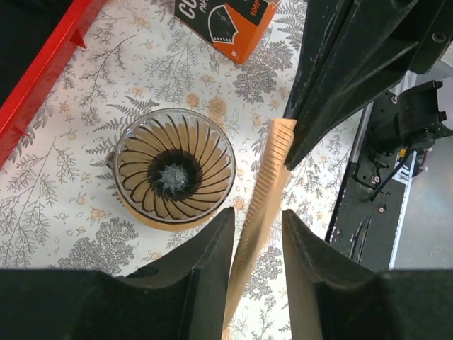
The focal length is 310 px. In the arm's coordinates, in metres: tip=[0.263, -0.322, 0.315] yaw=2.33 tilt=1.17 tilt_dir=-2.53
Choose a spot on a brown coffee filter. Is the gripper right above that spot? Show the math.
Brown coffee filter: at (174, 154)
Where the gripper would land: (258, 211)
Gap right in the image ≈ -0.037 m
Gap up in the image ≈ 0.090 m
Image right, in the arm's axes = (cos(yaw), sin(yaw)) = (cos(2.33), sin(2.33)) = (-0.688, 0.725)
Image up, in the arm's axes = (-sin(yaw), cos(yaw)) = (-0.725, -0.688)
Move = gap right × image right + gap up × image up = -0.037 × (-0.688, 0.725) + 0.090 × (-0.725, -0.688) = (-0.040, -0.089) m
New position = tip + move = (0.263, -0.322) + (-0.040, -0.089) = (0.223, -0.411) m
Length of the move = √((-0.040)² + (-0.089)²) = 0.098 m
Lined up (within 0.02 m)? 0.098 ≥ 0.02, so no
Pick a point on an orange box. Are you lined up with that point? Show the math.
Orange box: at (231, 21)
Where the gripper would land: (258, 211)
Gap right in the image ≈ 0.026 m (measured parallel to the ground, though from here the point appears left of the landing spot)
Gap up in the image ≈ 0.305 m
Image right, in the arm's axes = (cos(yaw), sin(yaw)) = (cos(2.33), sin(2.33)) = (-0.688, 0.725)
Image up, in the arm's axes = (-sin(yaw), cos(yaw)) = (-0.725, -0.688)
Move = gap right × image right + gap up × image up = 0.026 × (-0.688, 0.725) + 0.305 × (-0.725, -0.688) = (-0.239, -0.191) m
New position = tip + move = (0.263, -0.322) + (-0.239, -0.191) = (0.024, -0.513) m
Length of the move = √((-0.239)² + (-0.191)²) = 0.306 m
Lined up (within 0.02 m)? 0.306 ≥ 0.02, so no
